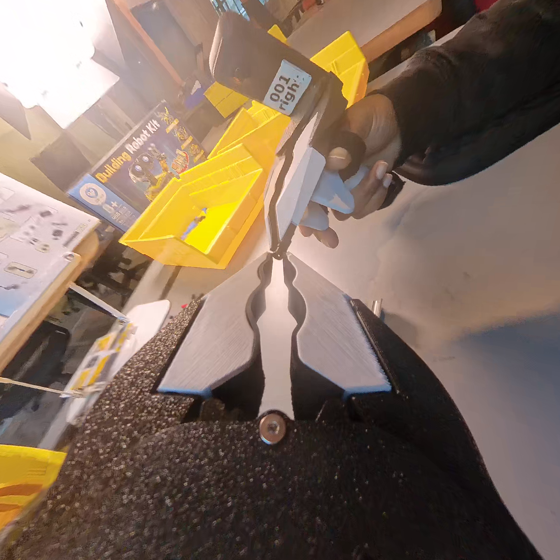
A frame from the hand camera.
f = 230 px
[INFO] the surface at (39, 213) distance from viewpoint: 35.9 centimeters
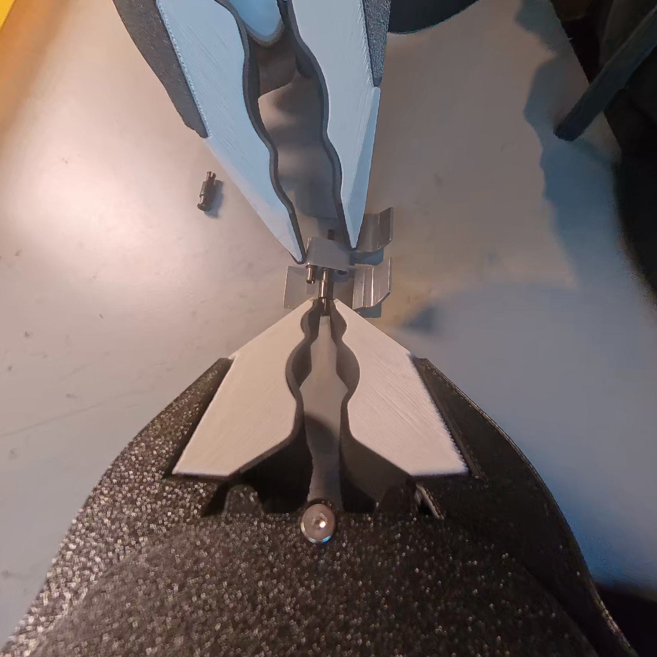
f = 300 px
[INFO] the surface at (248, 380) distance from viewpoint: 8.8 centimeters
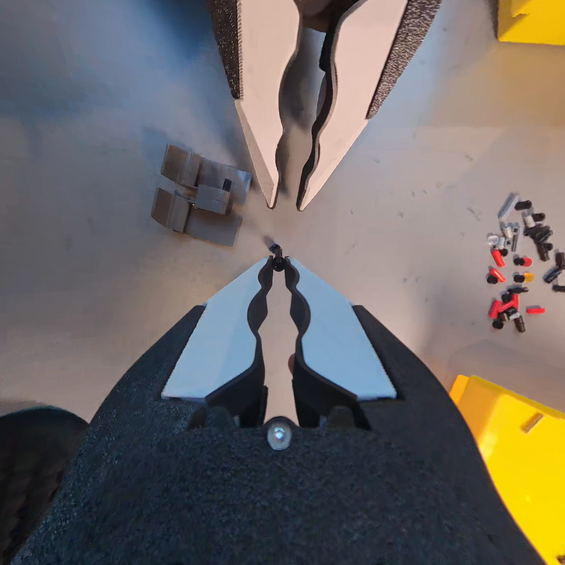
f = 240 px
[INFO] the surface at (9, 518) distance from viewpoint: 15.7 centimeters
